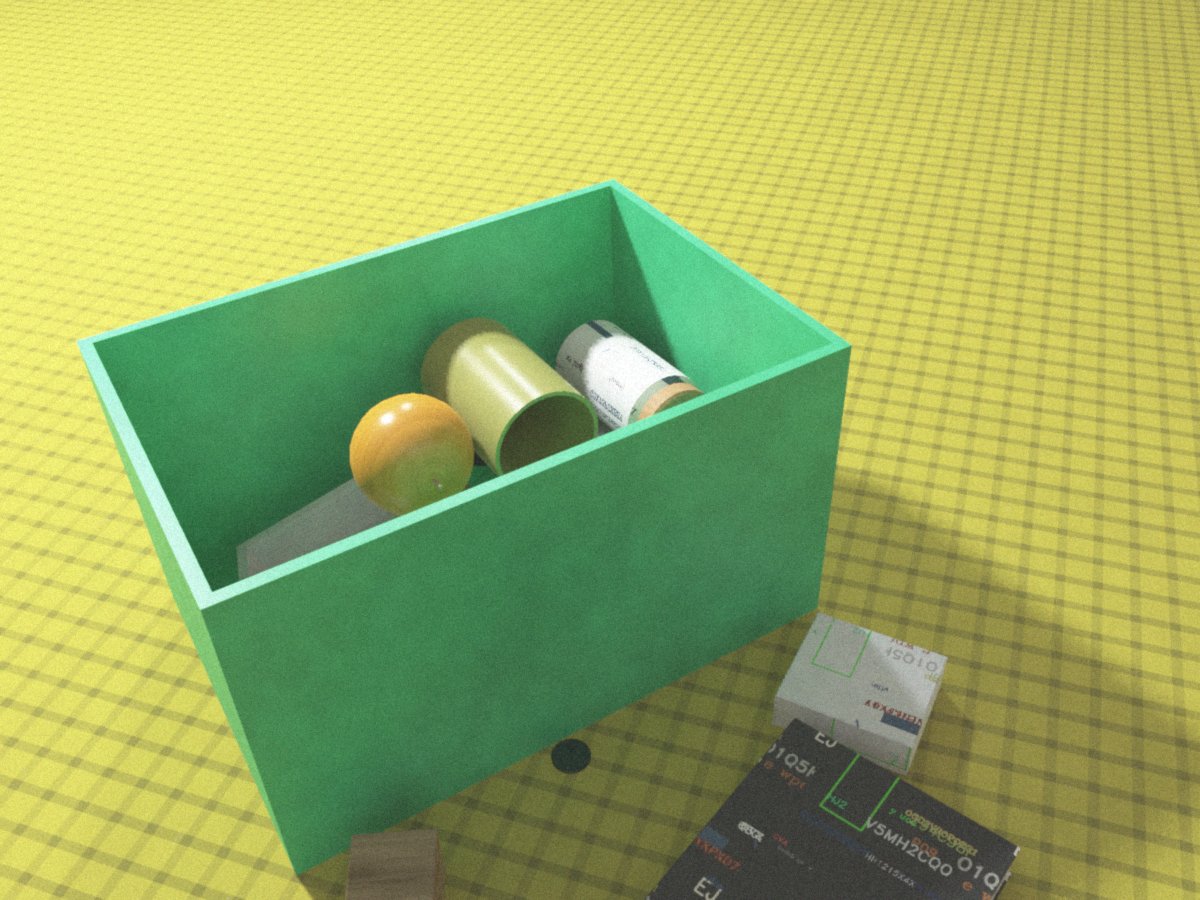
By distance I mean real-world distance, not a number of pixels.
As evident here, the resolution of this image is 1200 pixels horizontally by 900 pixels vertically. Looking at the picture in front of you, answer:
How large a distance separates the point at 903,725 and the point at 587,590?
0.685ft

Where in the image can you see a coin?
(571,756)

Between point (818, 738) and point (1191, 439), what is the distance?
46.5 cm

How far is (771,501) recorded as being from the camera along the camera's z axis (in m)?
0.703

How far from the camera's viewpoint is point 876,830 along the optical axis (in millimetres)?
636

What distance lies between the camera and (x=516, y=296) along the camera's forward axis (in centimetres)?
83.8

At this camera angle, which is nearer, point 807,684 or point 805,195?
point 807,684

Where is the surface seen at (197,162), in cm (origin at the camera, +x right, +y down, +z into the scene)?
(-48.8, -34.9, 139.5)

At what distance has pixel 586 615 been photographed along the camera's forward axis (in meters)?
0.667

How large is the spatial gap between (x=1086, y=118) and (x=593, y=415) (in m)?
0.982

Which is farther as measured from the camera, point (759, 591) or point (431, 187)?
point (431, 187)

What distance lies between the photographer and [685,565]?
0.692 m

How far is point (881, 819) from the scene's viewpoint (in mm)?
641

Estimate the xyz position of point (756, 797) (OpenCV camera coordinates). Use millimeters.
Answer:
(89, 198, 655)

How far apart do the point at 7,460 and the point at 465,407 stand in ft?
1.495

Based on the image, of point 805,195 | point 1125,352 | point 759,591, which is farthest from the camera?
point 805,195

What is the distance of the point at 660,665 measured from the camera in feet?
2.414

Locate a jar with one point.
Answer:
(620, 375)

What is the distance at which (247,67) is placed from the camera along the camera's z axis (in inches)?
64.42
